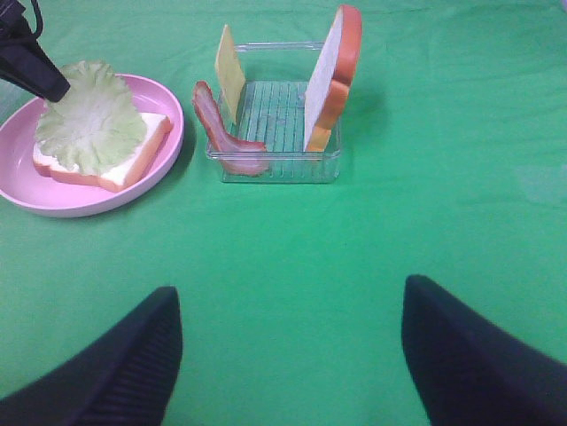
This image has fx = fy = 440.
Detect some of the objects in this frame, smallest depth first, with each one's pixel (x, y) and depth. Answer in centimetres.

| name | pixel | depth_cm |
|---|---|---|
| white bread slice | [327, 91] | 41.5 |
| white bread slice | [126, 174] | 45.0 |
| pink plate | [20, 184] | 46.8 |
| green lettuce leaf | [97, 125] | 47.0 |
| yellow cheese slice | [231, 77] | 52.6 |

